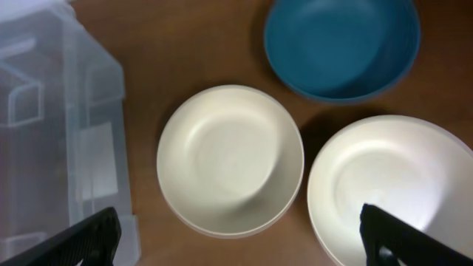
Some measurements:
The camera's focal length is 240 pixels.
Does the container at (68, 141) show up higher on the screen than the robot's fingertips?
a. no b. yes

b.

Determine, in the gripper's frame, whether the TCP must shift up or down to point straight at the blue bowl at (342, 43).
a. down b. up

b.

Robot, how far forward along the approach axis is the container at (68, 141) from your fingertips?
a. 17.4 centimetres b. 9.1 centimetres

a.

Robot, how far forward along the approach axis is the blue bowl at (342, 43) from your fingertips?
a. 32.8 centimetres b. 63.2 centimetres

a.

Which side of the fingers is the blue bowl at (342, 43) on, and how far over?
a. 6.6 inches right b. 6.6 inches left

a.

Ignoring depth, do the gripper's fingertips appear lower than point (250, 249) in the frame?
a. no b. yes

a.

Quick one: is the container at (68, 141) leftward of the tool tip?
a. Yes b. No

a.

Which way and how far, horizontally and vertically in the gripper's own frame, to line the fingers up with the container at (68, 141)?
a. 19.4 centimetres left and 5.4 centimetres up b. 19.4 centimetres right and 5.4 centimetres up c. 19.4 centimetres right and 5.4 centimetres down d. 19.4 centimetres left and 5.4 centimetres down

d.

